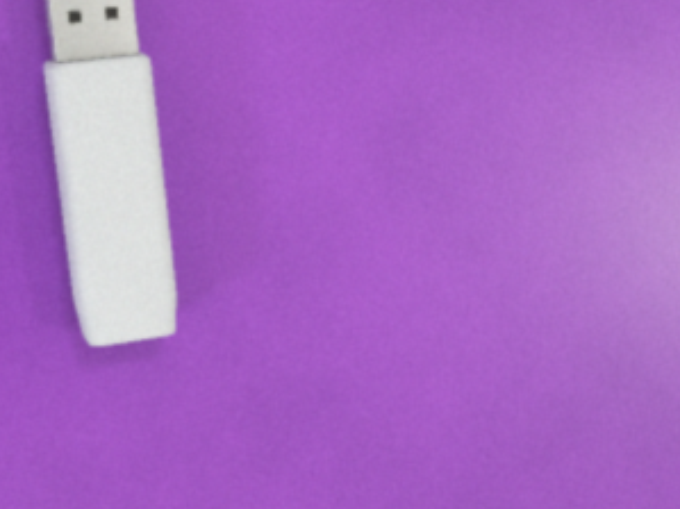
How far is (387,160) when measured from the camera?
0.254m

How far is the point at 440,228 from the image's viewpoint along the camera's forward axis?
0.259 m

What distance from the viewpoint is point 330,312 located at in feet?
0.838

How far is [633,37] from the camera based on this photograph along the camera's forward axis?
0.863 feet

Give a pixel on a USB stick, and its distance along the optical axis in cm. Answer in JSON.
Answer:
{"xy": [108, 160], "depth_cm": 22.9}

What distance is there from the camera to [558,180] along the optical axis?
0.865 ft
